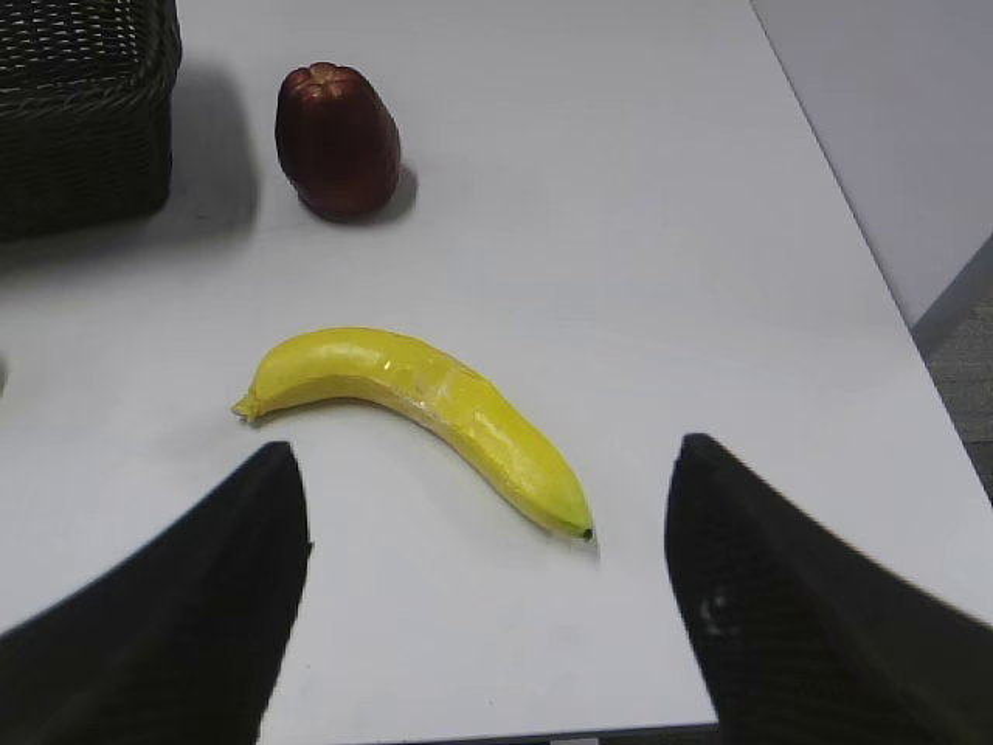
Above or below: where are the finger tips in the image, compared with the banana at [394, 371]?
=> Below.
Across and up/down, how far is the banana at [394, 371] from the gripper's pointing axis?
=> 42 mm to the left, 85 mm down.
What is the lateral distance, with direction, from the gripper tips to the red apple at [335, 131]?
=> 77 mm to the left.
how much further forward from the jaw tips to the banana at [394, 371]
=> 219 mm.
